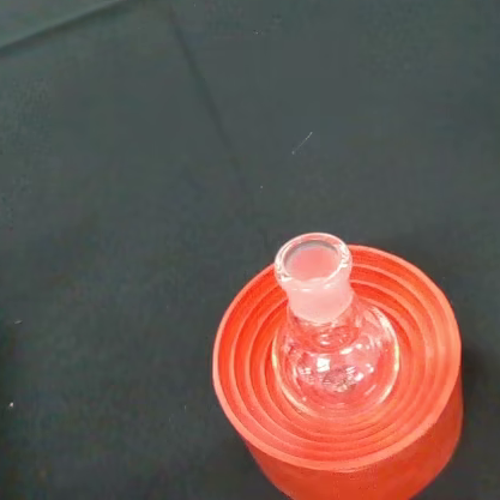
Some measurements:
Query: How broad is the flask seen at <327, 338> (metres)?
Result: Roughly 0.041 metres.
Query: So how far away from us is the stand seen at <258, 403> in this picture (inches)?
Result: Roughly 11.1 inches.
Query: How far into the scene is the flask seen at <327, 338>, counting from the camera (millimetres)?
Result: Maybe 264 millimetres.
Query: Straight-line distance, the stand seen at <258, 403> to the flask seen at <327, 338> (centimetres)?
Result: Just about 4.1 centimetres.
